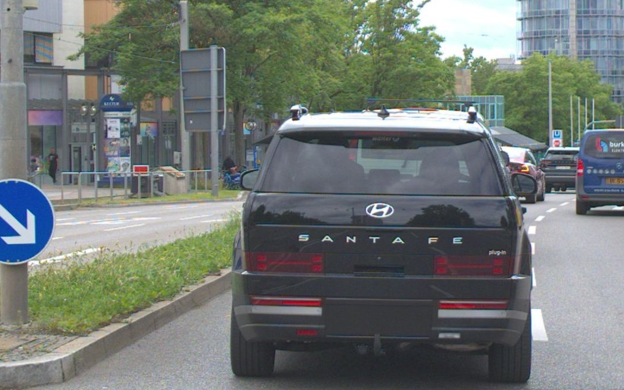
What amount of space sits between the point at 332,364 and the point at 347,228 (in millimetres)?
1224

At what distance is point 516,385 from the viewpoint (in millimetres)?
12400

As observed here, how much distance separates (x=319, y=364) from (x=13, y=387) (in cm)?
185

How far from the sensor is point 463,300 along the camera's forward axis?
11.6 meters

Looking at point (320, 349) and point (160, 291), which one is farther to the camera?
point (160, 291)

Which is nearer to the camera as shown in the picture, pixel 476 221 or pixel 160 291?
pixel 476 221

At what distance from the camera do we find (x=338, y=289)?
11656mm

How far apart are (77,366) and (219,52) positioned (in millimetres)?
62697

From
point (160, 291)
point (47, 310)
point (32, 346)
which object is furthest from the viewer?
point (160, 291)

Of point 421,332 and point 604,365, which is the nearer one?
point 421,332

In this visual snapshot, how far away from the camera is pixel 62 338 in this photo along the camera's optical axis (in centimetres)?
1406

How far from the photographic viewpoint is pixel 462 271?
11625mm

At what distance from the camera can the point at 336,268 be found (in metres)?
11.7

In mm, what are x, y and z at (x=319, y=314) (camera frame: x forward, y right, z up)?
(11666, 42, -676)

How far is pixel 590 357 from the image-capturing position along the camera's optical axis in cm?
1483

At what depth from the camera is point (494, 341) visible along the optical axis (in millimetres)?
11649

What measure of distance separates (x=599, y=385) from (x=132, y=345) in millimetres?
3362

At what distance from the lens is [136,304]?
50.9 ft

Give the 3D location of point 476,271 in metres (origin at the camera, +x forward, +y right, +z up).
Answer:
(11.66, 0.94, -0.43)

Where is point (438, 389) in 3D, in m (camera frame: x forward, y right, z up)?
(12.13, 0.75, -1.15)

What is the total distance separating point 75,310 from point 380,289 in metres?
4.22

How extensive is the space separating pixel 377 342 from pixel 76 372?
2138mm

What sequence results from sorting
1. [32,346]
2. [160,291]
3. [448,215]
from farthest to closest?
1. [160,291]
2. [32,346]
3. [448,215]
